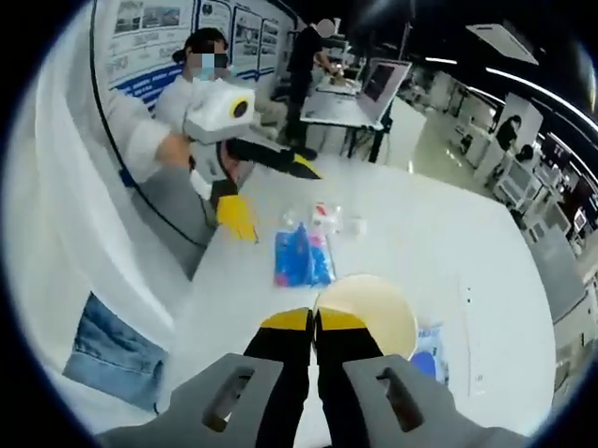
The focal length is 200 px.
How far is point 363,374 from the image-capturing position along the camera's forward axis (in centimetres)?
4.6

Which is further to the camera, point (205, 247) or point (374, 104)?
point (374, 104)

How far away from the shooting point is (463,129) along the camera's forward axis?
2961 mm

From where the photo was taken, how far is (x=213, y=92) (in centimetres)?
16.3

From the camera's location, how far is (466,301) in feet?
1.01

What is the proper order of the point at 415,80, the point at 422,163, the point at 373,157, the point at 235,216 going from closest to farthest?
1. the point at 235,216
2. the point at 373,157
3. the point at 422,163
4. the point at 415,80

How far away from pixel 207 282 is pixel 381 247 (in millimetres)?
365

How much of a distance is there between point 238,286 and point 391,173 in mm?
605

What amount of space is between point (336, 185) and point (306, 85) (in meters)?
2.00

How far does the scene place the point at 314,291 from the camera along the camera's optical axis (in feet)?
1.11

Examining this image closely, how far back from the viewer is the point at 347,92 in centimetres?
112.8

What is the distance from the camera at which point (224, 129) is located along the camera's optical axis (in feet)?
0.64

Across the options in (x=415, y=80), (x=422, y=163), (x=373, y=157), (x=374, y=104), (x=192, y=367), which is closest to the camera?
(x=192, y=367)

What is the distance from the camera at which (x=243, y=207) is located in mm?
178

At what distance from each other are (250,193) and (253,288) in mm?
262

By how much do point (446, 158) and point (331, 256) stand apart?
381.9cm

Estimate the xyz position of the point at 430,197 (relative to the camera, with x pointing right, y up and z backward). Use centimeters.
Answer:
(43.7, 8.6, -55.8)

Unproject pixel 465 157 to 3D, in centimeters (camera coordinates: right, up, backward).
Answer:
(357.7, 142.5, -298.0)

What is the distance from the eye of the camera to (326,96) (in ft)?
2.61

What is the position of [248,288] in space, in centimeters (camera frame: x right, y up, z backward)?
(-9.0, -11.5, -33.3)

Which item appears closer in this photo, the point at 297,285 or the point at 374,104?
the point at 297,285

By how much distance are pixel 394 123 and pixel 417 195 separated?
1.56 meters

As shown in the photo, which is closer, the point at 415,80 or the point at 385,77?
the point at 385,77
